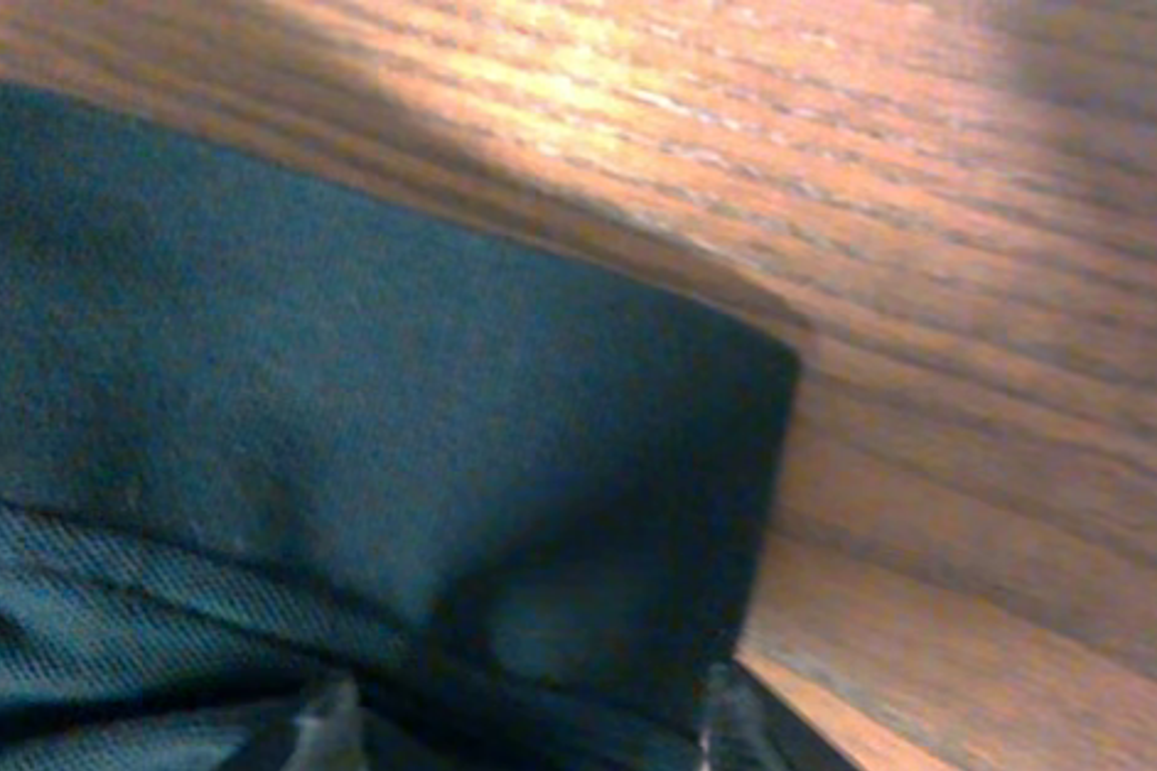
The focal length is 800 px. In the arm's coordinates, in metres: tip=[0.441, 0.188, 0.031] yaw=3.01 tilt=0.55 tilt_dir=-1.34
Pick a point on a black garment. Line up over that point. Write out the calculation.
Black garment: pixel (227, 440)
Spot straight below the gripper: (557, 693)
Error right in the picture ≈ -0.047 m
Error up in the picture ≈ 0.036 m
Picture right, in the arm's axes = (cos(yaw), sin(yaw)) = (cos(3.01), sin(3.01)) = (-0.991, 0.131)
Picture up, in the arm's axes = (-sin(yaw), cos(yaw)) = (-0.131, -0.991)
Move = error right * picture right + error up * picture up = -0.047 * (-0.991, 0.131) + 0.036 * (-0.131, -0.991) = (0.042, -0.042) m
Target = tip + move = (0.441, 0.188) + (0.042, -0.042) = (0.483, 0.146) m
Distance to move = sqrt(0.042^2 + (-0.042)^2) = 0.059 m
Lined up before moving (within 0.02 m)? 0.059 >= 0.02, so no
